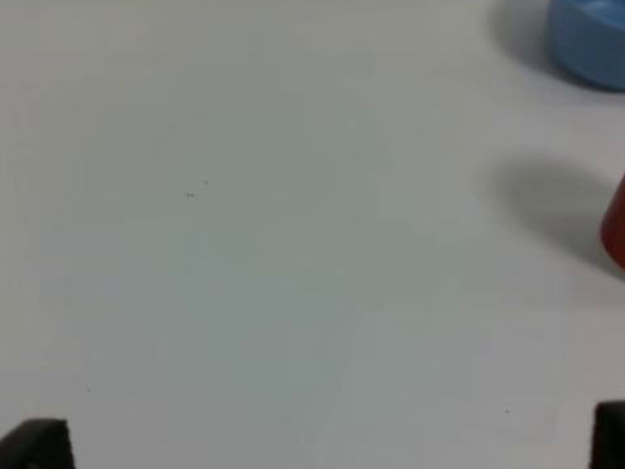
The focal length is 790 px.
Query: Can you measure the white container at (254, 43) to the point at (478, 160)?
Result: I don't see any white container in this image.
Query: Given the point at (279, 220) and the point at (42, 347), return the one farther from the camera.
Result: The point at (279, 220) is further.
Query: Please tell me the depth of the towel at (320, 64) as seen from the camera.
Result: I can't spot any towel.
Query: Point to the counter, then give the depth in cm.
Result: (266, 203), 48.0 cm
Query: Is the point at (591, 413) or is the point at (332, 220) the farther one from the camera?
Result: Farther: the point at (332, 220)
